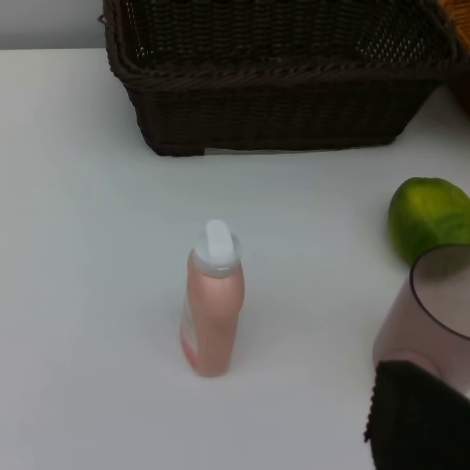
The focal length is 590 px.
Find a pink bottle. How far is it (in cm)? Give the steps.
Position in the image: (213, 303)
Endpoints: (187, 296), (242, 301)
Size in pixels = sqrt((242 - 187)^2 + (301 - 296)^2) = 55 px
Actual size ≈ 3.4 cm
Depth = focal length * actual size / size in pixels = 590 * 3.4 / 55 = 36.5 cm
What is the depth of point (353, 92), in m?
0.47
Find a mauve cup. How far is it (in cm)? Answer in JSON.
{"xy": [425, 330], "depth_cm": 33.4}
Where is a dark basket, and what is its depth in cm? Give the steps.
Position in the image: (218, 73)
Endpoints: (118, 77), (444, 77)
Size in pixels = 444 - 118 = 326 px
Actual size ≈ 24.7 cm
Depth = focal length * actual size / size in pixels = 590 * 24.7 / 326 = 44.7 cm
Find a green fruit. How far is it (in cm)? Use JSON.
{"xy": [429, 210], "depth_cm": 43.7}
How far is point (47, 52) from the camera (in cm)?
63.5
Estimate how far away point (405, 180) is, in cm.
47.9
